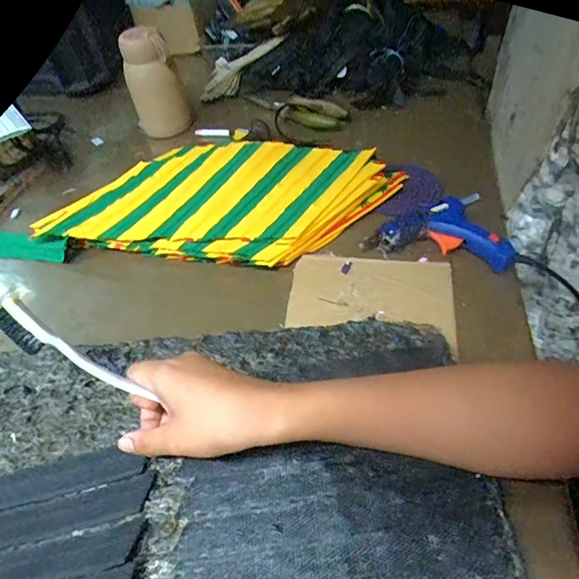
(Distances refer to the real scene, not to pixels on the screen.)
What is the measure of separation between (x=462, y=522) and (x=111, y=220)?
45.2 cm

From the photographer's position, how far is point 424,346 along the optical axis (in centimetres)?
36.6

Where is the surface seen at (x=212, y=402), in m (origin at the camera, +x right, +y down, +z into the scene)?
(-0.049, 0.072, 0.278)

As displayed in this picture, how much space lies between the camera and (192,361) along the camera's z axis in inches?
11.72

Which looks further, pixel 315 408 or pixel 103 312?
pixel 103 312

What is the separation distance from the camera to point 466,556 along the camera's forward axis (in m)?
0.270

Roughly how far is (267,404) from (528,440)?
0.165 m

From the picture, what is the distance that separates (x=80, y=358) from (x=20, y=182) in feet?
1.365

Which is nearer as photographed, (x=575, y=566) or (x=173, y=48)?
(x=575, y=566)

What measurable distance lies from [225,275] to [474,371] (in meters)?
0.266

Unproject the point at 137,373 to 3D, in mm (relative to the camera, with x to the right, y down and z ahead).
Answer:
(-106, 59, 304)

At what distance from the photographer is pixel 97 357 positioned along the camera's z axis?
39.5 cm

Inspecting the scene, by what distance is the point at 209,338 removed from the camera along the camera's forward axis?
0.396 metres

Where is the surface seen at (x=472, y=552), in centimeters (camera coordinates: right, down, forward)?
(11.4, 16.4, 27.2)

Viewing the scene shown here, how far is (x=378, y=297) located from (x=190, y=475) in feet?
0.750

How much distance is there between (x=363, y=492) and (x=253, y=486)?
7.6cm

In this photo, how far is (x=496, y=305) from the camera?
393mm

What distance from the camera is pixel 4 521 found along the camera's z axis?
309mm

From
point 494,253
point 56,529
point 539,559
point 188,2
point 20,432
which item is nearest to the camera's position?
point 539,559

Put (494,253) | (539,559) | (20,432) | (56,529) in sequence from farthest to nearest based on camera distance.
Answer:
1. (494,253)
2. (20,432)
3. (56,529)
4. (539,559)

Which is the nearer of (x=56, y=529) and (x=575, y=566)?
(x=575, y=566)

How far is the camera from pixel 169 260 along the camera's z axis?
0.483 meters

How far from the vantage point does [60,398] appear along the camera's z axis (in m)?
0.369
